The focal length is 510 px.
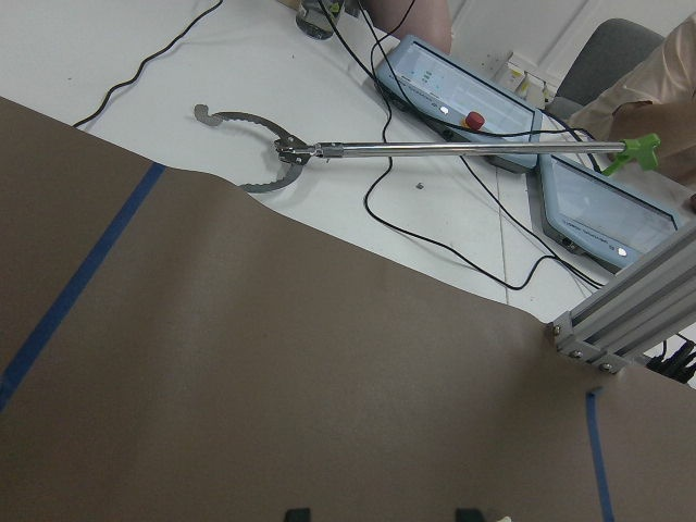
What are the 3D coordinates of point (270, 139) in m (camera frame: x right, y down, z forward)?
(-0.099, -0.157, 0.640)

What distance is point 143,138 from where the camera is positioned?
55.4 cm

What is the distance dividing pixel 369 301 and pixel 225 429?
5.95 inches

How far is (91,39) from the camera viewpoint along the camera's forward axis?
2.047 ft

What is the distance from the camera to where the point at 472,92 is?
911mm

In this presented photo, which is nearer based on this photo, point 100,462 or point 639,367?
point 100,462

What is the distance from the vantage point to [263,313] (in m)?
0.352

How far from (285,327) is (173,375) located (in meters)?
0.082

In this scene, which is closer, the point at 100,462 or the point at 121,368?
the point at 100,462

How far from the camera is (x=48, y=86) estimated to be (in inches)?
21.49

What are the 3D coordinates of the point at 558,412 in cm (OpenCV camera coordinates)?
(16.9, 12.0, 40.7)

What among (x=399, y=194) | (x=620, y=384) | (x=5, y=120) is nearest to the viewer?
(x=5, y=120)

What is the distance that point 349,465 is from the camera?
12.21 inches

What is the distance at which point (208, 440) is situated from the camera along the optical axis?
0.286 meters

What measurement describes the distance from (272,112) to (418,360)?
1.438 feet

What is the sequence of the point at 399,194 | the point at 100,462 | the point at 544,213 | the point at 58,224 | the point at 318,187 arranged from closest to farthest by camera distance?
1. the point at 100,462
2. the point at 58,224
3. the point at 318,187
4. the point at 399,194
5. the point at 544,213

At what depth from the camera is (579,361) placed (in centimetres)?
44.8

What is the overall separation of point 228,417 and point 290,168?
360 mm

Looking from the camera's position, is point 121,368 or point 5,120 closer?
point 121,368

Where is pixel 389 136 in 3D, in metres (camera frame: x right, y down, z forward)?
(0.063, -0.194, 0.770)

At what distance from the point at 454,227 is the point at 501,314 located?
0.833 ft

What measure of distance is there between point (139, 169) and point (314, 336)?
0.611 feet

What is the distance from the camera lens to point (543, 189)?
2.662 ft
